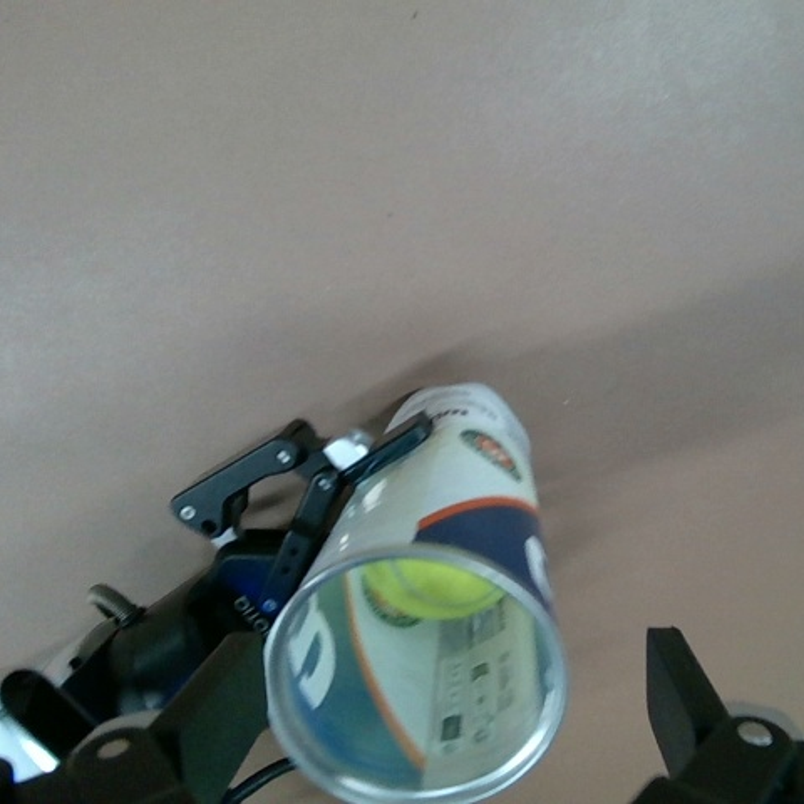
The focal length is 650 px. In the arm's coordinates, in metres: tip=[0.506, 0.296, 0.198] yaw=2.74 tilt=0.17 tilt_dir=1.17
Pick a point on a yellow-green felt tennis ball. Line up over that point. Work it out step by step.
Yellow-green felt tennis ball: at (412, 587)
Going straight down, the gripper lands at: (476, 408)
Error right in the picture ≈ -0.021 m
Error up in the picture ≈ -0.030 m
Picture right, in the arm's axes = (cos(yaw), sin(yaw)) = (cos(2.74), sin(2.74)) = (-0.920, 0.391)
Picture up, in the arm's axes = (-sin(yaw), cos(yaw)) = (-0.391, -0.920)
Move = error right × picture right + error up × picture up = -0.021 × (-0.920, 0.391) + (-0.030) × (-0.391, -0.920) = (0.031, 0.019) m
Goal = tip + move = (0.506, 0.296) + (0.031, 0.019) = (0.537, 0.315) m
Length of the move = √(0.031² + 0.019²) = 0.036 m
Lined up before moving (within 0.02 m)? 0.036 ≥ 0.02, so no
